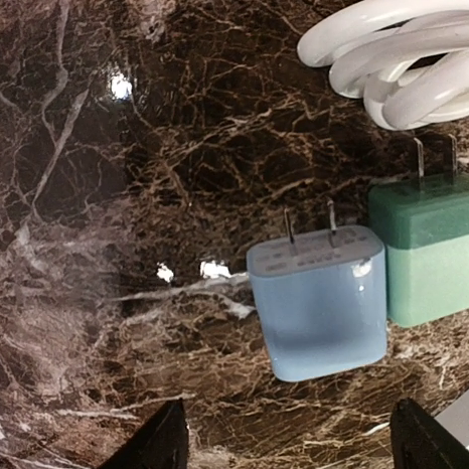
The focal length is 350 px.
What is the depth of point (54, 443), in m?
0.15
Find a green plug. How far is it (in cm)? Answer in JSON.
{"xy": [437, 251], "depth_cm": 9.8}
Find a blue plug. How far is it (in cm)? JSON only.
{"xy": [319, 301], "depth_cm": 9.8}
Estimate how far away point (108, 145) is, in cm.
9.9
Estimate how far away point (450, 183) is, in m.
0.10
